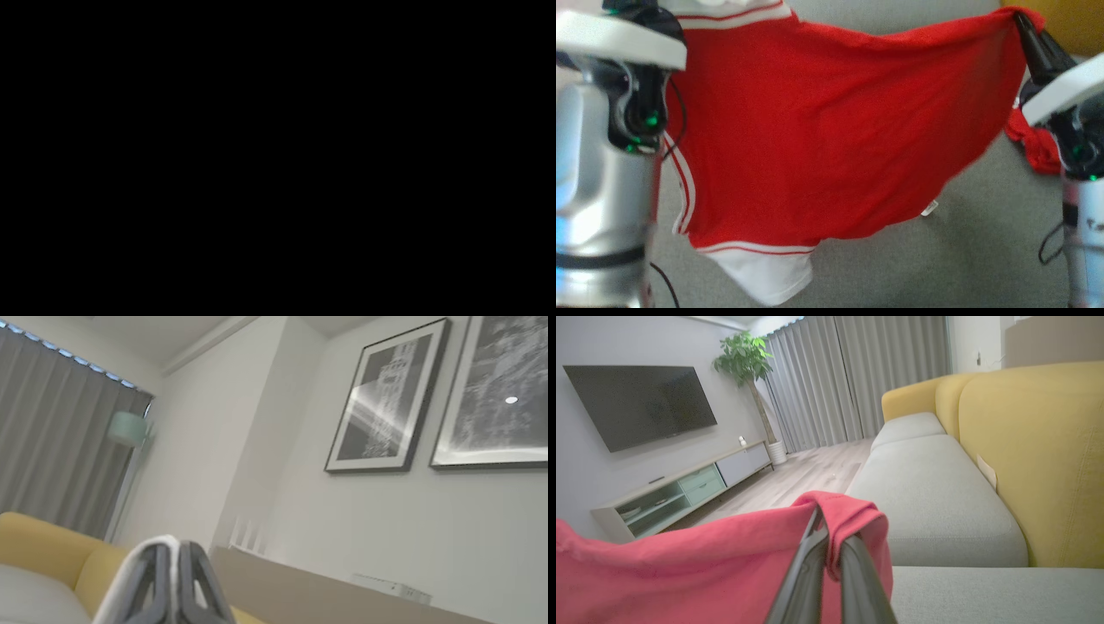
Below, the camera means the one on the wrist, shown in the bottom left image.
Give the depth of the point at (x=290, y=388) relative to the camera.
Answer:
Roughly 2.37 m
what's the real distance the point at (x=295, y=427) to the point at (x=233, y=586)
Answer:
Roughly 0.96 m
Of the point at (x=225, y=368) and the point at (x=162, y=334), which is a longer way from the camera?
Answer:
The point at (x=162, y=334)
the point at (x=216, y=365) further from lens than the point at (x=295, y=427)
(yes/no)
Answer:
Yes
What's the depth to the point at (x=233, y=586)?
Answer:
Roughly 1.79 m
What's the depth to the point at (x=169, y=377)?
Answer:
Roughly 3.88 m
